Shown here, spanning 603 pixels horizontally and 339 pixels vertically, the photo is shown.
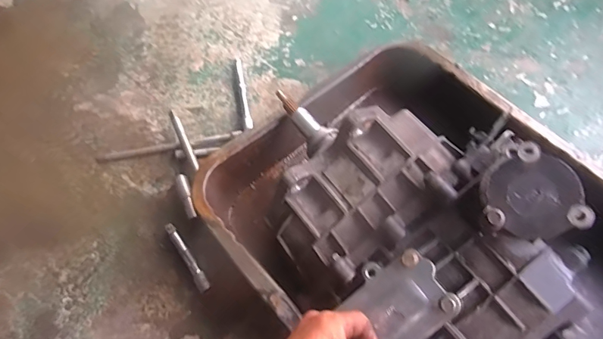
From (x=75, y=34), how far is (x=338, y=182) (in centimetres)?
72.0

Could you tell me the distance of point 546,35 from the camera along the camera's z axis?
2.611 feet

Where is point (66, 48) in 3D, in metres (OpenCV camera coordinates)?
(-0.484, -0.248, 0.873)

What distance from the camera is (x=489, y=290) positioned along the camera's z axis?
416 mm

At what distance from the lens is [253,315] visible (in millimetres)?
592

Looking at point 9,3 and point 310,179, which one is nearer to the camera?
point 310,179

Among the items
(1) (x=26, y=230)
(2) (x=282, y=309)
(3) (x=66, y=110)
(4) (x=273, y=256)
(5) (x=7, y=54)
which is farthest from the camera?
(5) (x=7, y=54)

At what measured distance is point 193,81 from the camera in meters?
0.801

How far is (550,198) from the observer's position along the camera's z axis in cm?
37.1

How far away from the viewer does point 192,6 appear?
2.947 ft

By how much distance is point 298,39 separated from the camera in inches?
33.24

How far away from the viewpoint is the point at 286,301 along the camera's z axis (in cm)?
50.1

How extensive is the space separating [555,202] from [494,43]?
20.63 inches

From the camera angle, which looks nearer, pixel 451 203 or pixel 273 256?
pixel 451 203

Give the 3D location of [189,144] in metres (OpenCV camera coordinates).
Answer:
(-0.188, -0.043, 0.714)

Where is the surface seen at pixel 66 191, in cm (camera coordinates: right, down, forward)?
(-38.9, 3.6, 70.2)

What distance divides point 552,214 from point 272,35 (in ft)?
2.072

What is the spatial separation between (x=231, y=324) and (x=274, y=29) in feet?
1.854

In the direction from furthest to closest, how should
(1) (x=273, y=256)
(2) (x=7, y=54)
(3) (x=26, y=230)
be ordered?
1. (2) (x=7, y=54)
2. (3) (x=26, y=230)
3. (1) (x=273, y=256)

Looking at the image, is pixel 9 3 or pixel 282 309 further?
pixel 9 3

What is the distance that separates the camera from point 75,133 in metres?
0.763

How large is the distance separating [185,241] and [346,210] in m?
0.285

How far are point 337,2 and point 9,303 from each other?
2.552 ft
